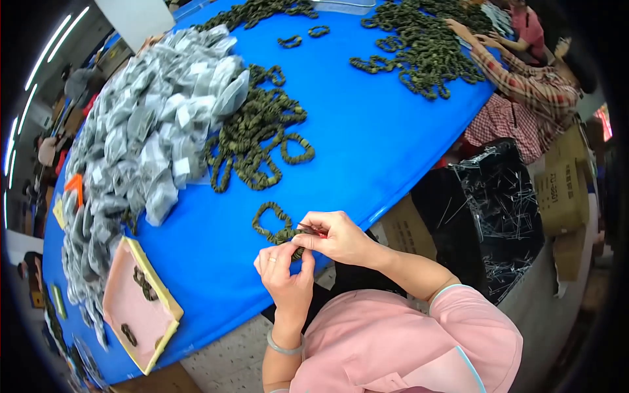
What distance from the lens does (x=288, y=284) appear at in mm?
258

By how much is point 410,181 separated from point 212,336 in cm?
54.1

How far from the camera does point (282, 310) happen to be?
0.268 m

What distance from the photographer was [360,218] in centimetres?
36.8

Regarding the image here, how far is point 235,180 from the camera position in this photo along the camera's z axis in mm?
388

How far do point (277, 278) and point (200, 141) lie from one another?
328 millimetres

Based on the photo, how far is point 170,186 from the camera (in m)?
0.350

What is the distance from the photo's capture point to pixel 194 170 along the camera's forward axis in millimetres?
373

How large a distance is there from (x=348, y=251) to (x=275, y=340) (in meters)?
0.205

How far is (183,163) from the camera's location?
369 millimetres

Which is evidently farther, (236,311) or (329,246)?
(236,311)

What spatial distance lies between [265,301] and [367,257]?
22.0cm

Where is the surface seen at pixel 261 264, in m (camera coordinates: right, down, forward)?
(-0.080, 0.100, 0.292)

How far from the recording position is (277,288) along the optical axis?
256 mm

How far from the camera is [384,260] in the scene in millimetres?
272

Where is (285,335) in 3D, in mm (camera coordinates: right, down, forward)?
(-46, 223, 273)

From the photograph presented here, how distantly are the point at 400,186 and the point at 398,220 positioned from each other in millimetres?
513

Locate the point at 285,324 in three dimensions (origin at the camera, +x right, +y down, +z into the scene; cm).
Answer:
(-4.4, 19.6, 27.0)

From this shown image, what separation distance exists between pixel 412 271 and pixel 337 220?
0.151m
